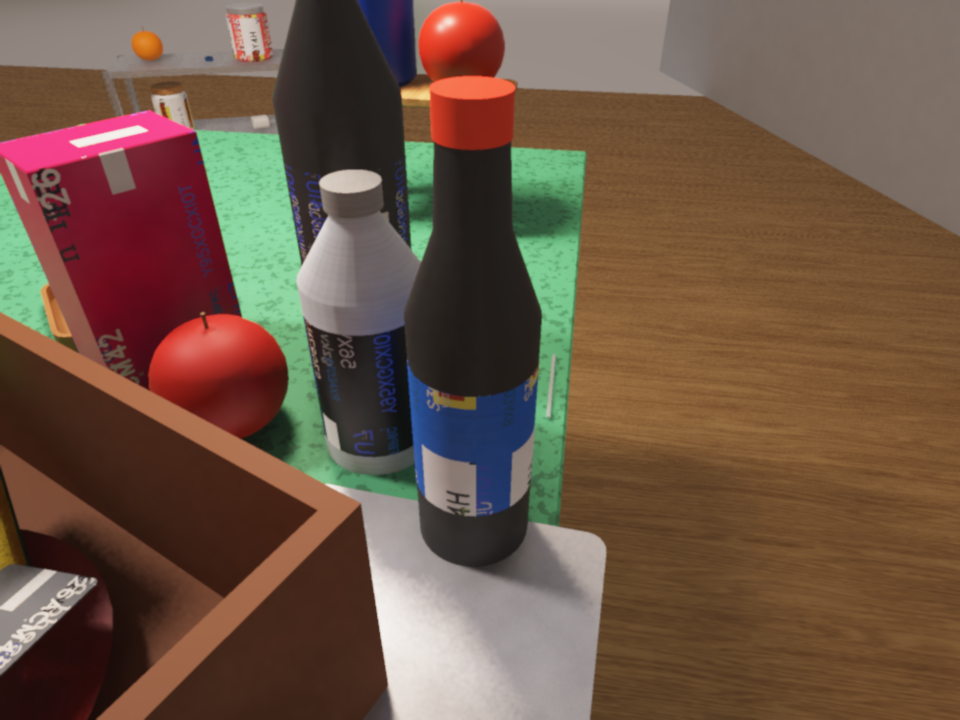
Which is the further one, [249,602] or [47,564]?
[47,564]

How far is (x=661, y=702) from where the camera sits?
1.15 meters

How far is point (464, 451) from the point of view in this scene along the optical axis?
0.30m

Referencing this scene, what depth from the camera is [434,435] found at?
0.30m

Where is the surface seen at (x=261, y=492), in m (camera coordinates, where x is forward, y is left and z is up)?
(0.239, 0.079, -0.048)

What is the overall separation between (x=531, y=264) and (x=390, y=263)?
297 mm

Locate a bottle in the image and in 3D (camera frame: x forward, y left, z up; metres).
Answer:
(360,326), at (0.337, 0.061, 0.017)

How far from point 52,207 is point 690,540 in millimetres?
1352

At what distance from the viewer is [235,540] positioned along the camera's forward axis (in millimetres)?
278

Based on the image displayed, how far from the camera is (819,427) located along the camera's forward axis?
172.1 cm

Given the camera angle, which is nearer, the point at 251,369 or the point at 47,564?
the point at 47,564

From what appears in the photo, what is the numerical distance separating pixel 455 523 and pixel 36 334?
0.702 feet

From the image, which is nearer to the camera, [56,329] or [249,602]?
[249,602]

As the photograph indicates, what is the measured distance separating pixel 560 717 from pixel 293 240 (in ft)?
1.66

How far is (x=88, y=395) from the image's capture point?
0.933 ft

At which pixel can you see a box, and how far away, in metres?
(122,233), 0.403 metres

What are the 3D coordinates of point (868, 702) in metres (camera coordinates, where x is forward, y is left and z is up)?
(1.153, -0.675, -0.595)

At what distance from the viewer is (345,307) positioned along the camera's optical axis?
1.082 feet

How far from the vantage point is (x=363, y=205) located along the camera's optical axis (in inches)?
12.60
